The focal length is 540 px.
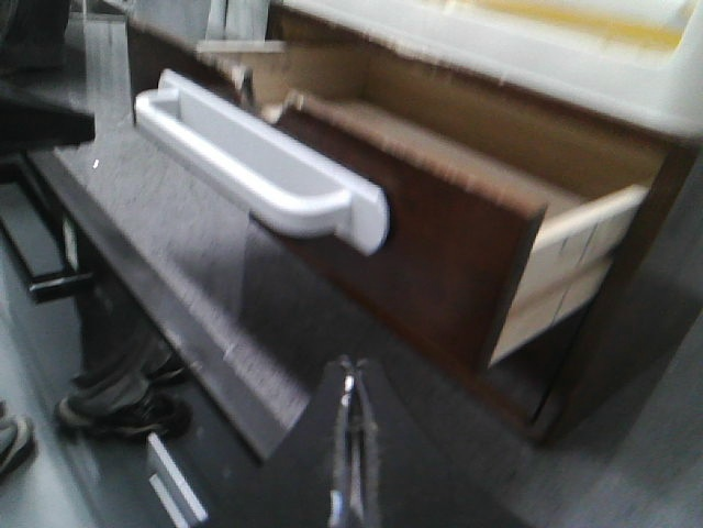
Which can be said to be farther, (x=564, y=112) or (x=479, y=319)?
(x=564, y=112)

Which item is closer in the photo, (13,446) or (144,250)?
(144,250)

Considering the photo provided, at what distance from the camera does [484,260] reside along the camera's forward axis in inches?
7.98

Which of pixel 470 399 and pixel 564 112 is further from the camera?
pixel 470 399

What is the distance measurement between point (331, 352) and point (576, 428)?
0.17 metres

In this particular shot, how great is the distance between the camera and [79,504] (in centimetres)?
112.4

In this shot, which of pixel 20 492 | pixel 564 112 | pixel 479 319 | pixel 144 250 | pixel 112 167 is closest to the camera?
pixel 479 319

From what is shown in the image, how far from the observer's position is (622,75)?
0.26m

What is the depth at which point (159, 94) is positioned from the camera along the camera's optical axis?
0.32 m

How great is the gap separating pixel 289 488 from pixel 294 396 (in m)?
0.29

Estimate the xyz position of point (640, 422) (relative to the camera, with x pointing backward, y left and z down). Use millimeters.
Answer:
(-386, -203, 121)

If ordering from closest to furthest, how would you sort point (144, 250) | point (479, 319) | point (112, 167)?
point (479, 319)
point (144, 250)
point (112, 167)

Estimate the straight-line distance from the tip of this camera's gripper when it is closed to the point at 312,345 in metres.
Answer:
0.28

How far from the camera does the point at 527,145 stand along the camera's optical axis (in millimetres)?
396

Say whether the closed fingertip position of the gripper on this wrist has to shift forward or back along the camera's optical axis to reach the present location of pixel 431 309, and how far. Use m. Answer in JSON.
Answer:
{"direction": "forward", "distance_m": 0.112}

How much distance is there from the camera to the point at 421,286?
0.755ft

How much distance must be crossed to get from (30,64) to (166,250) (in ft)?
1.84

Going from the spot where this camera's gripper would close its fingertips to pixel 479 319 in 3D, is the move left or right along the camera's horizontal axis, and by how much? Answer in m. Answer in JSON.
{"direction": "right", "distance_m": 0.048}

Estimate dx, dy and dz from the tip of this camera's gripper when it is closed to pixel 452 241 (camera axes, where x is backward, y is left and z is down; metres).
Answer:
(-0.095, -0.037, -0.036)

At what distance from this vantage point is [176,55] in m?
0.33

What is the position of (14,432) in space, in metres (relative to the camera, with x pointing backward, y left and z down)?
(-1.188, 0.748, 0.395)

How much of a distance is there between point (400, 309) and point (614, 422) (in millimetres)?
230

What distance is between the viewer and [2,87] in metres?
0.36

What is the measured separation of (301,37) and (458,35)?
6.46 inches

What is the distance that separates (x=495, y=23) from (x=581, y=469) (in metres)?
0.27

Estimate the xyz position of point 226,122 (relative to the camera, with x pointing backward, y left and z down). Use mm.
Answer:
(-293, 70, -70)

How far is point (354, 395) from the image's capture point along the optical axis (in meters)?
0.10
